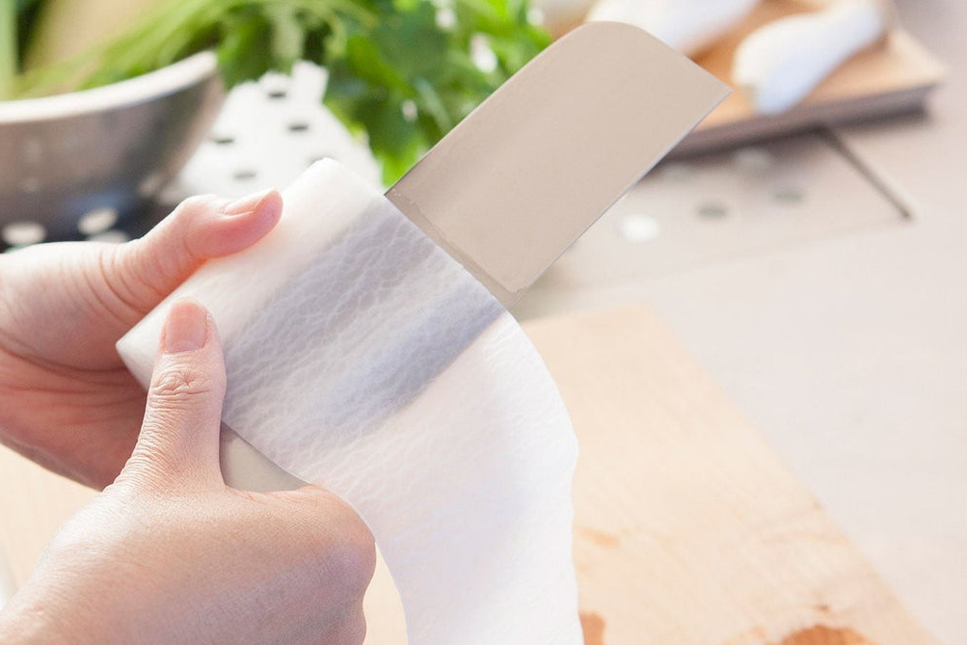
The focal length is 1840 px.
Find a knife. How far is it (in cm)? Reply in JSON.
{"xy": [525, 175], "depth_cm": 56.1}
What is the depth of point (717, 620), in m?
0.659
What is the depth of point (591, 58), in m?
0.571
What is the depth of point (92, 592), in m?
0.508
